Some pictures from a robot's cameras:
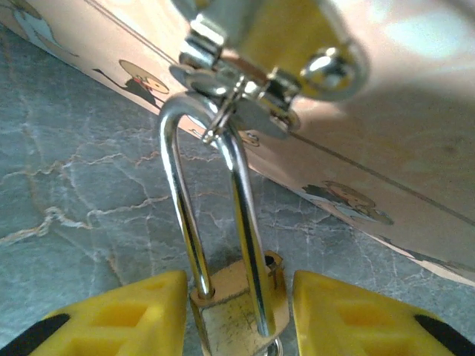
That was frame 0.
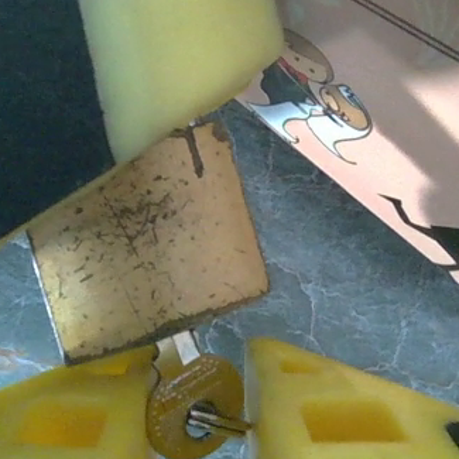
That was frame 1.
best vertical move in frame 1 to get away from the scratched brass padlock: down
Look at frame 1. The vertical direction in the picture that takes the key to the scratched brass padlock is up.
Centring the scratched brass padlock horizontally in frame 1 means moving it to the right.
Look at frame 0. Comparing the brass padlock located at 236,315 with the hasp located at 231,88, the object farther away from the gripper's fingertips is the hasp.
